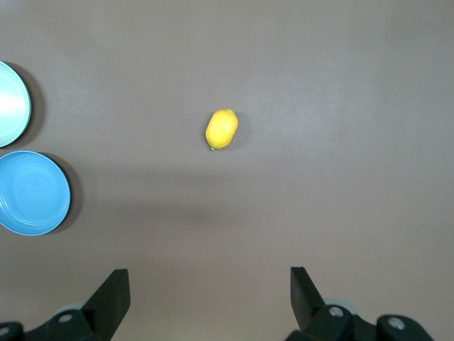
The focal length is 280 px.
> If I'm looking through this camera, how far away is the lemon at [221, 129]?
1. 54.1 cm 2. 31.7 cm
1.
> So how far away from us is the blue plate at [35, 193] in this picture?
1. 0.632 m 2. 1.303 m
1.
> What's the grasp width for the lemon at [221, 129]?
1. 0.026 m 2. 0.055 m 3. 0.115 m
2.
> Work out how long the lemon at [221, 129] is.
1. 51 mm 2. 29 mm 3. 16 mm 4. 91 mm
4.
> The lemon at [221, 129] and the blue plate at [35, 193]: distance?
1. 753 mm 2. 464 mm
2.
